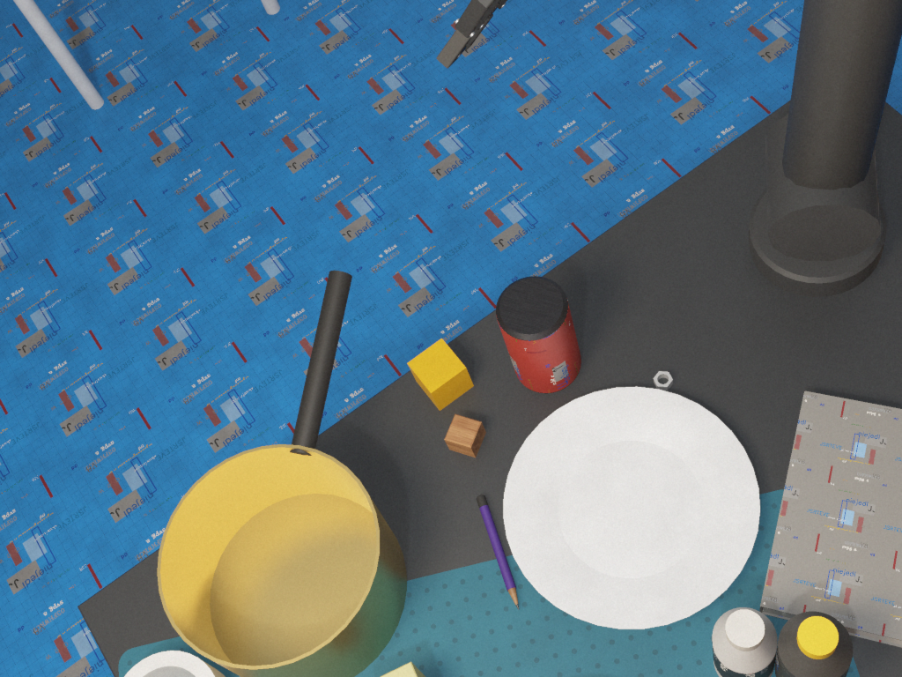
From the viewpoint of this photo, the surface at (569,232) is 206 cm away.
From the viewpoint of this photo, the block at (440,374) is 121 cm away.
From the viewpoint of this photo, the pot at (285,549) is 120 cm away.
From the viewpoint of this photo, the pen at (498,547) is 116 cm away.
